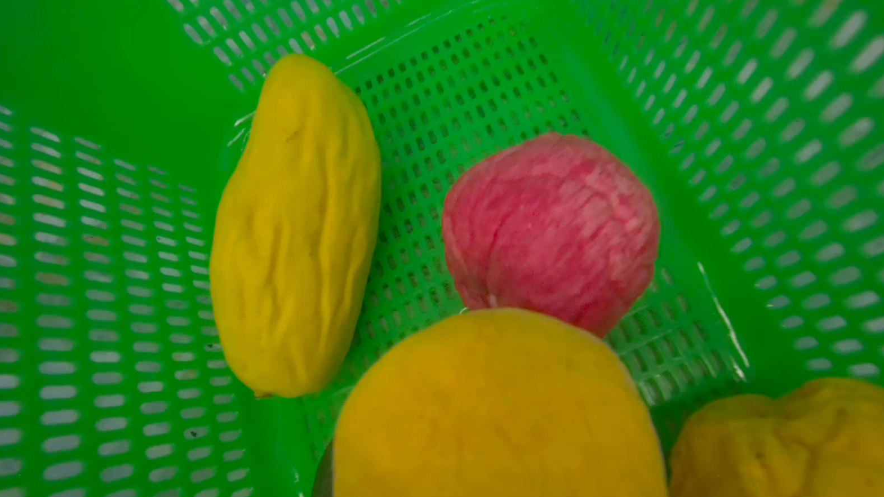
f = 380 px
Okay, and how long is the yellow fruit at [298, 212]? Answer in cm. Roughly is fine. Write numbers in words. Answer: twelve centimetres
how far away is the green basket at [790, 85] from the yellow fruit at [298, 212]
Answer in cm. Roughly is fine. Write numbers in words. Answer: sixteen centimetres
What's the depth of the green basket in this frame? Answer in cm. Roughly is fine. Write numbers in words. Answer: eleven centimetres
